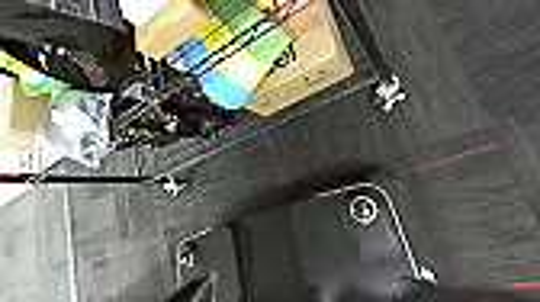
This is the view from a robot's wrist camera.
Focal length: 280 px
<question>The point at (171, 171) — depth in cm? Just the number.</question>
<answer>103.2</answer>
<question>Depth reading at the point at (509, 152) in cm? Just the number.</question>
<answer>68.8</answer>
<question>Nearer to camera: the point at (242, 210), or the point at (425, 117)?</question>
<answer>point at (425, 117)</answer>
<question>Distance of the point at (448, 210) from the lens in cm? Just the number.</question>
<answer>74.8</answer>
<question>The point at (474, 30) is how far from the camera in cm? Just the number.</question>
<answer>73.9</answer>
<question>What distance is the point at (245, 200) from the camera at in cm? Just the number.</question>
<answer>107.9</answer>
<question>Between the point at (474, 30) and the point at (242, 210), how far is it in cm? Just the number.</question>
<answer>90.8</answer>
